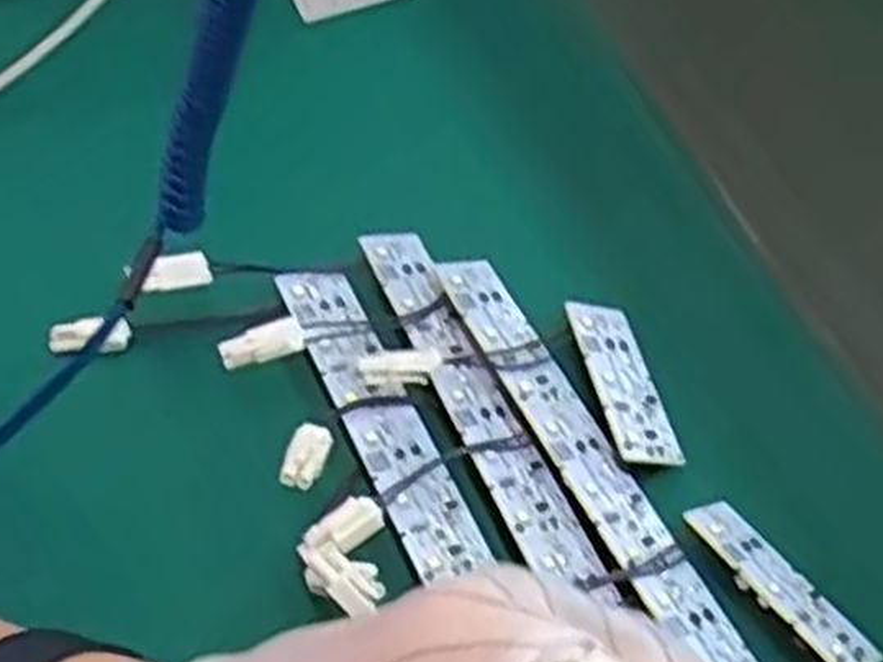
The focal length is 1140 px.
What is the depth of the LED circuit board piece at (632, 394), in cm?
37.2
